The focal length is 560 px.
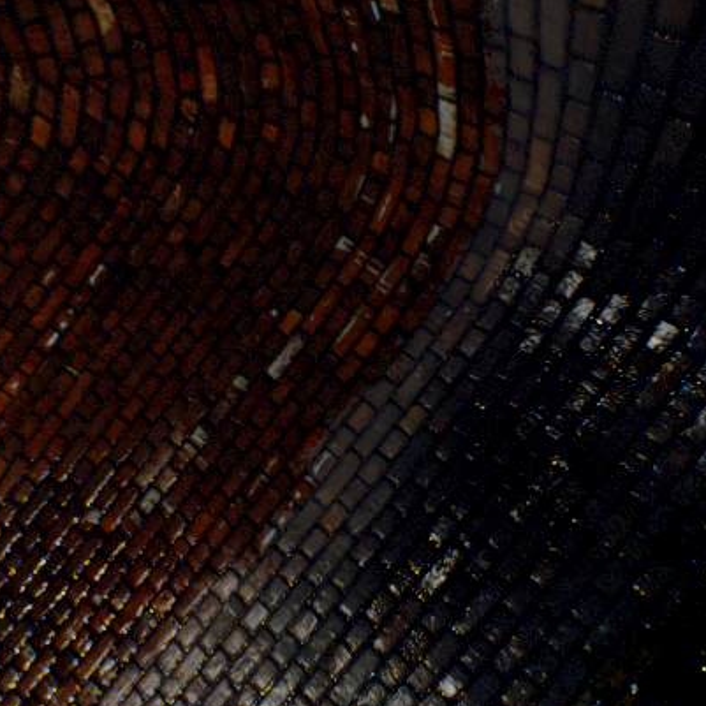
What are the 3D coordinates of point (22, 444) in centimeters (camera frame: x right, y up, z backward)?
(-168, -47, -274)

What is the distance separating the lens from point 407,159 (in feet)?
7.80

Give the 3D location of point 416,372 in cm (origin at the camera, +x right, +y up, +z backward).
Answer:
(27, -9, -247)

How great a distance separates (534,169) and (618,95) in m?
0.50

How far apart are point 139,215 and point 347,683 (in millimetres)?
2329

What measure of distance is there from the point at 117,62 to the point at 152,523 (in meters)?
2.12

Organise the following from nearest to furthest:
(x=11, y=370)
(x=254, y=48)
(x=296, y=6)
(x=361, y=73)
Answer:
(x=296, y=6) → (x=361, y=73) → (x=254, y=48) → (x=11, y=370)

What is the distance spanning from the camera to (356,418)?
2492mm

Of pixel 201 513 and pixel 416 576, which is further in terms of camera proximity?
pixel 201 513

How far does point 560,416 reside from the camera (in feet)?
7.42

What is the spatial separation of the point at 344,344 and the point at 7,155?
1835 mm

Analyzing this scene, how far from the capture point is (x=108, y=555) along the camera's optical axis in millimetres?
2619

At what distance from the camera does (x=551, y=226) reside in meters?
2.15

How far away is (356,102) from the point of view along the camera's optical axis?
7.68 feet

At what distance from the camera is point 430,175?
2.36 metres

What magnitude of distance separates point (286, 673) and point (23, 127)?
2.72 m

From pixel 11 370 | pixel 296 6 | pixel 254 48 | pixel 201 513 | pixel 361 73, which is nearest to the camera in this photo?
pixel 296 6

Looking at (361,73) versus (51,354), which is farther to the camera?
(51,354)

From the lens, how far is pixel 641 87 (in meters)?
1.48

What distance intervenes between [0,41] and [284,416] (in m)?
2.03

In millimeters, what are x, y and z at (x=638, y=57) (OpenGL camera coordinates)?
(674, 703, -1407)

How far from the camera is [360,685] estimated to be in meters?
2.22

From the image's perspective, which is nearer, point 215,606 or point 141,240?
point 215,606
